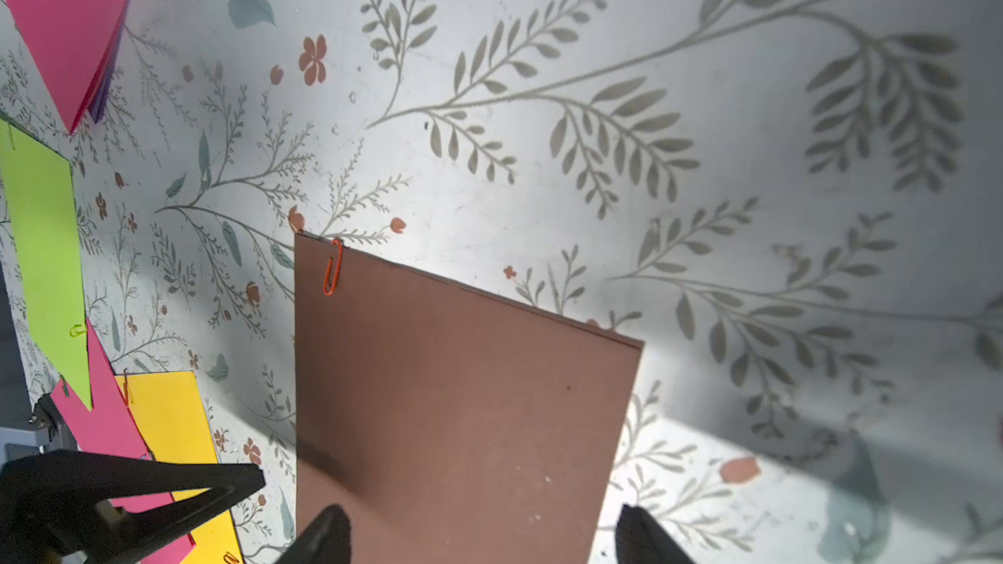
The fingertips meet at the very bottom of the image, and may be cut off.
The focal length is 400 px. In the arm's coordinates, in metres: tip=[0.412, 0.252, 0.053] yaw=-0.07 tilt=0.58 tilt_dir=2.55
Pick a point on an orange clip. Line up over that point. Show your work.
Orange clip: pixel (327, 285)
Spot straight below the gripper: (555, 445)
Error right in the picture ≈ -0.103 m
Error up in the picture ≈ 0.041 m
Picture right, in the arm's axes = (cos(yaw), sin(yaw)) = (cos(-0.07), sin(-0.07)) = (0.998, -0.070)
Picture up, in the arm's axes = (-sin(yaw), cos(yaw)) = (0.070, 0.998)
Move = error right * picture right + error up * picture up = -0.103 * (0.998, -0.070) + 0.041 * (0.070, 0.998) = (-0.100, 0.048) m
Target = tip + move = (0.412, 0.252) + (-0.100, 0.048) = (0.312, 0.300) m
Length of the move = sqrt((-0.100)^2 + 0.048^2) = 0.111 m
Already lined up (within 0.02 m)? 0.111 >= 0.02, so no
